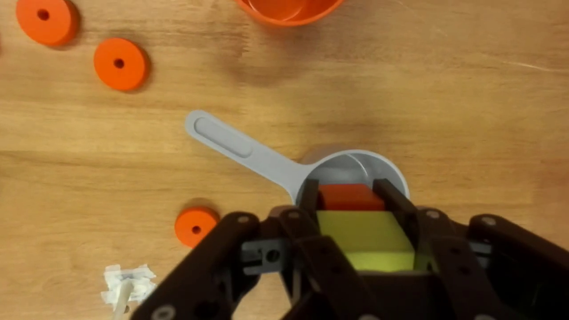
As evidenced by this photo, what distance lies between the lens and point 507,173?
0.304 meters

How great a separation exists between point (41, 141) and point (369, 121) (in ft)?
0.860

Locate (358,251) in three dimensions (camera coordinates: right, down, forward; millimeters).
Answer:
(27, 34, 123)

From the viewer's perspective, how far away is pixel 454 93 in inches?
11.03

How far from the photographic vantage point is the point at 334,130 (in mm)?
276

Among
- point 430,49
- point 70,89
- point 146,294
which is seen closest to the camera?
point 70,89

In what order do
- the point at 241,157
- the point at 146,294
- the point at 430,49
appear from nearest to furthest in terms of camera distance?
the point at 241,157
the point at 430,49
the point at 146,294

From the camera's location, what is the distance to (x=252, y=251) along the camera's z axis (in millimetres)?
113

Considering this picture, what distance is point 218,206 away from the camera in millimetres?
281

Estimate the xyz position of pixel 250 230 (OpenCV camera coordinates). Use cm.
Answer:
(-1.3, 2.4, 11.5)

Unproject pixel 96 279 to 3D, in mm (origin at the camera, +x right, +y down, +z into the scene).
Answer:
(-166, 103, 285)

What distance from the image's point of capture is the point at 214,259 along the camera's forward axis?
0.098 meters

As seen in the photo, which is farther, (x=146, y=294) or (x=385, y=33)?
(x=146, y=294)

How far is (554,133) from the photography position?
30.0cm

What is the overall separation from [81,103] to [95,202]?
0.264ft

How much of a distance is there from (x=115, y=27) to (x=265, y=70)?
0.372 ft

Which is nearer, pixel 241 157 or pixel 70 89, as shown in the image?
pixel 241 157

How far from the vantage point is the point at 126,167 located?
0.265 metres

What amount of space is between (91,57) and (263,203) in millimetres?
174

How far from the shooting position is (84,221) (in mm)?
272

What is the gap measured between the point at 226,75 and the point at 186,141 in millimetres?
62

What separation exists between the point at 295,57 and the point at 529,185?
0.252 m
